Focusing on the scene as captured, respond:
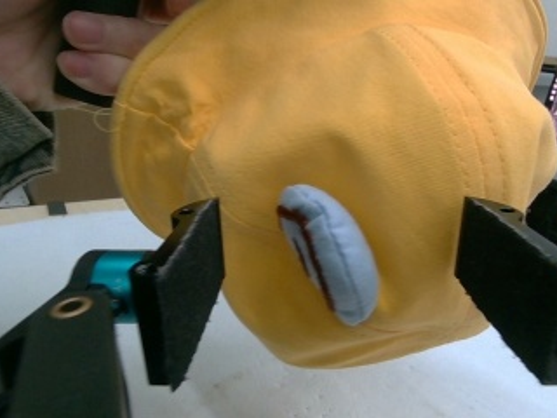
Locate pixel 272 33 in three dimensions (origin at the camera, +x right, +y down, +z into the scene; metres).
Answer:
(-0.002, -0.065, 0.141)

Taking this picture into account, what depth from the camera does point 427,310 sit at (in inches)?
4.91

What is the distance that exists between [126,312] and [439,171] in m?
0.093

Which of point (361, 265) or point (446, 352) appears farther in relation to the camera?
point (446, 352)

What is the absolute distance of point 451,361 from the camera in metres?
0.327

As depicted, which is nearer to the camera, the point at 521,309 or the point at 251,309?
the point at 521,309

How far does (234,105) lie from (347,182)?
0.053m

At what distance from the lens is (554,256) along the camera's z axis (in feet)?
0.217

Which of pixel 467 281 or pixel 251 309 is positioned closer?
pixel 467 281

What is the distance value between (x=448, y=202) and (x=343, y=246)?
0.125 ft

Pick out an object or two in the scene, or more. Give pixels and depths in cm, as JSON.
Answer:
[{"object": "hat", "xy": [350, 112], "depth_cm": 11.8}]

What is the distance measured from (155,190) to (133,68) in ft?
0.160

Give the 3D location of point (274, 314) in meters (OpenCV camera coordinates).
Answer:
(-0.001, 0.038, 0.138)

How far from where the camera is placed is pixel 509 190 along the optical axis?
11.5 cm

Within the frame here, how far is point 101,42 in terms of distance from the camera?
0.155m

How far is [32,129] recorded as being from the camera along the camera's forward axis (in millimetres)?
163

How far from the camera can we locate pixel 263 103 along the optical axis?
0.133 meters

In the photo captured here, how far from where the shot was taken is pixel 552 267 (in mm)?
65
